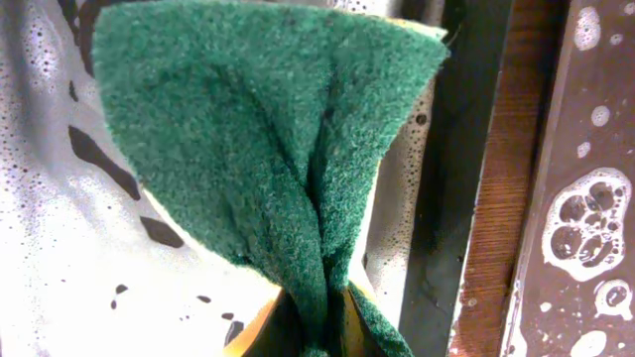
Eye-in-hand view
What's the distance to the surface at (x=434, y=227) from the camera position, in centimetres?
14.6 centimetres

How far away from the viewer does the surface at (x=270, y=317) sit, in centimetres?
6.8 centimetres

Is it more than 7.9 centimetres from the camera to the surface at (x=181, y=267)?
Yes

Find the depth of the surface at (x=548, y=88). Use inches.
6.0 inches

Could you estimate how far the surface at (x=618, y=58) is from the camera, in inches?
6.0 inches

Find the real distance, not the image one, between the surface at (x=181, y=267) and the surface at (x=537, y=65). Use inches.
7.4 inches

